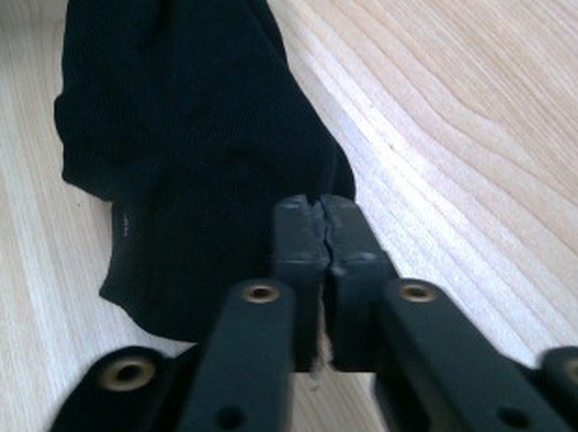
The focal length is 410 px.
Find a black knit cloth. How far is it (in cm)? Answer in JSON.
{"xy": [198, 140], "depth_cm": 12.9}
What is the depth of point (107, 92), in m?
0.146
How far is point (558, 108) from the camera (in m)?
0.143
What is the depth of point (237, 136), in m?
0.126
